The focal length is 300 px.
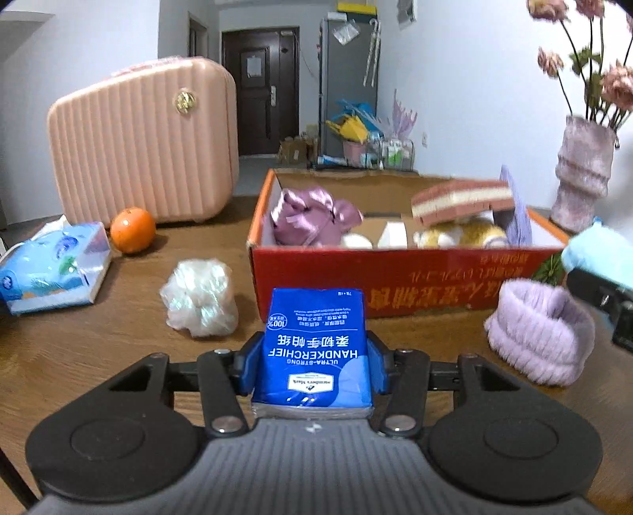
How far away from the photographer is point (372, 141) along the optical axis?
2065mm

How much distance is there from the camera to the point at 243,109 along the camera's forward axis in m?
4.010

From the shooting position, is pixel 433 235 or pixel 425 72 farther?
pixel 425 72

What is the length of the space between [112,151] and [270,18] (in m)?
4.546

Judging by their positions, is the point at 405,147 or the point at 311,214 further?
the point at 405,147

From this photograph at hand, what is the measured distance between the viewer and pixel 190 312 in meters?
0.203

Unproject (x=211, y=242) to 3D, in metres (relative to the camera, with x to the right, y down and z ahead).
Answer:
(-0.132, -0.029, 0.362)

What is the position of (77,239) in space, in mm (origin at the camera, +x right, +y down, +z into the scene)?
(-260, -29, 247)

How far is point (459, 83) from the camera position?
1150 mm

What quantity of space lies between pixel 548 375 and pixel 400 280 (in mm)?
144

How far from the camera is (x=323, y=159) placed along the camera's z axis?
2.758m

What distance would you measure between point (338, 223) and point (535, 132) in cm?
95.6

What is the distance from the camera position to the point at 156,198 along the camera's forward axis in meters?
0.368

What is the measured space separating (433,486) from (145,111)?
1.408ft

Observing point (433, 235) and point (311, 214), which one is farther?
point (433, 235)

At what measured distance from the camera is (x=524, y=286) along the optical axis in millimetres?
196

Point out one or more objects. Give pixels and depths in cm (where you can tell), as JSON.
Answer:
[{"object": "tissue box", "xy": [55, 269]}, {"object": "wooden table", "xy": [99, 349], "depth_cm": 19.7}, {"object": "lilac headband", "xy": [542, 329], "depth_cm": 16.0}, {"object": "red cardboard box", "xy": [396, 277], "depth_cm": 21.9}, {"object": "orange", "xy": [133, 230], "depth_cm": 31.4}, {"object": "satin bow", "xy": [313, 214], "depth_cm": 26.0}]

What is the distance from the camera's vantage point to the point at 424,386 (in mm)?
77
